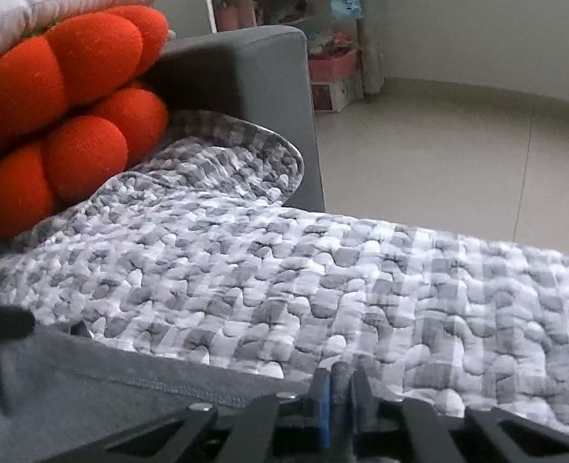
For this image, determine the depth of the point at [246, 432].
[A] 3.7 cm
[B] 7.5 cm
[B]
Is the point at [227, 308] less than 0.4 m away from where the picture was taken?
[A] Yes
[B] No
[A]
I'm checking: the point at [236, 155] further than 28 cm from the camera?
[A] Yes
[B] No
[A]
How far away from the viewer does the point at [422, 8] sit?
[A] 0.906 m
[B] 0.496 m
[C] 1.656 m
[C]
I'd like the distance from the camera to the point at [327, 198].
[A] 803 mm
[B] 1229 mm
[B]
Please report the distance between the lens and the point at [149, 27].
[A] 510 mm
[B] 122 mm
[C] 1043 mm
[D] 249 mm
[A]
